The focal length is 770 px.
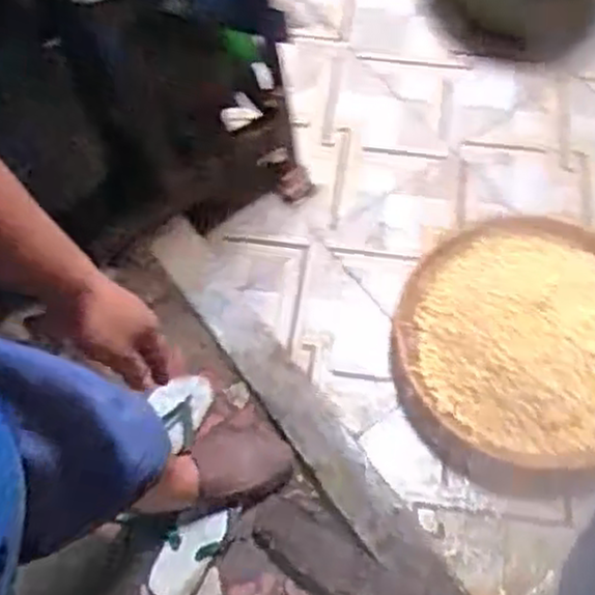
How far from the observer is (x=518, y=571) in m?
1.450

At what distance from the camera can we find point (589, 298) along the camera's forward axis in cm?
148.7

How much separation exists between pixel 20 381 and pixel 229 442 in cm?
72.0

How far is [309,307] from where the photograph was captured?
1.646 m

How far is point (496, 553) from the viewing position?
141.2 cm

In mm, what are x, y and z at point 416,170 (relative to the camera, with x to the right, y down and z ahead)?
(281, -301, 1785)

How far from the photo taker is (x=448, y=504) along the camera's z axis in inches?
57.29

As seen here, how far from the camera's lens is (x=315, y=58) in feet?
6.306

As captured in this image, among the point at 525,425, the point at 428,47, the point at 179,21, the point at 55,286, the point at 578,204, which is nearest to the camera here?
the point at 55,286

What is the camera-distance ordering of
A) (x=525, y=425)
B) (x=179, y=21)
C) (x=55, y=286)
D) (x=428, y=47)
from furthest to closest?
(x=428, y=47) → (x=525, y=425) → (x=179, y=21) → (x=55, y=286)

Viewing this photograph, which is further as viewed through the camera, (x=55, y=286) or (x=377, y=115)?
(x=377, y=115)

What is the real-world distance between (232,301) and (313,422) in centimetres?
28.6

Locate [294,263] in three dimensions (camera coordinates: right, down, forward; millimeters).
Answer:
(-5, -75, 1693)

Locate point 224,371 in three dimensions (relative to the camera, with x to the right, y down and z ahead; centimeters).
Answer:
(-13.4, 13.5, 144.4)

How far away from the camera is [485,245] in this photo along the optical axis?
1.639 metres

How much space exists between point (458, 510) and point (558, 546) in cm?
19.2

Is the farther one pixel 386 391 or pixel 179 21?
pixel 386 391

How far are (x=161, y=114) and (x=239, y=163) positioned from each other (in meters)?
0.209

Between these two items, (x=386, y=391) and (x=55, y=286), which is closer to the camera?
(x=55, y=286)

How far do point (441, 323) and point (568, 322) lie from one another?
0.822ft

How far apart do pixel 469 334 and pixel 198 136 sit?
0.698 m

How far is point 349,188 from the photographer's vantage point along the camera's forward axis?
69.77 inches

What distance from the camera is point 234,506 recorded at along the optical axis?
4.414 ft
